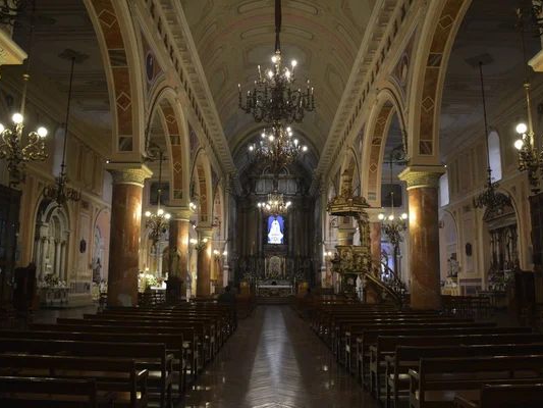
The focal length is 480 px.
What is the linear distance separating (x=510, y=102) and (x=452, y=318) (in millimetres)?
11868

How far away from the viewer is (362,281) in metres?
16.3

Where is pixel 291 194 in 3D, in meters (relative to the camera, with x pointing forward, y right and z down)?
(39.44, 1.67, -0.79)

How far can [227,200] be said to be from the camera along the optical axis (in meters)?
30.0

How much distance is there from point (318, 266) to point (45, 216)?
2055 cm

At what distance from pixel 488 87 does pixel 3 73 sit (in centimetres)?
1537

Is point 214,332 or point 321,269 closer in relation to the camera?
point 214,332

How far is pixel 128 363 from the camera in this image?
3.40m

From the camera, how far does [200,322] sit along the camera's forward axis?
6792 millimetres

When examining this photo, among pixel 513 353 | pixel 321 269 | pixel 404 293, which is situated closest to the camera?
pixel 513 353

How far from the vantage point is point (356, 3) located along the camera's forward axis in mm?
13929

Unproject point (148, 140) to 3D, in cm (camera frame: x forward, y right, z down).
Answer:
(1192, -303, -156)

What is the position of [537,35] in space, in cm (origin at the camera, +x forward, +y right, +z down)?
(599, 335, -212)

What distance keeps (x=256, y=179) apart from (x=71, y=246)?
21375mm

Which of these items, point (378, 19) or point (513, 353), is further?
point (378, 19)

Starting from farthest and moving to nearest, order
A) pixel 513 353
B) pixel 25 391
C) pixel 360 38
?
1. pixel 360 38
2. pixel 513 353
3. pixel 25 391

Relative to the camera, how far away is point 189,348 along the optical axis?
616 cm

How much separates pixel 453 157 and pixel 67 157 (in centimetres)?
1678

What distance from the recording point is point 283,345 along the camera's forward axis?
948 cm

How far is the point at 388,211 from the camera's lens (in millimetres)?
30017

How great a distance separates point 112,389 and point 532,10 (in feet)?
20.7

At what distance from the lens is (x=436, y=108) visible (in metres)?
11.3

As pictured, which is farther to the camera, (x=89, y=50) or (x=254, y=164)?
(x=254, y=164)
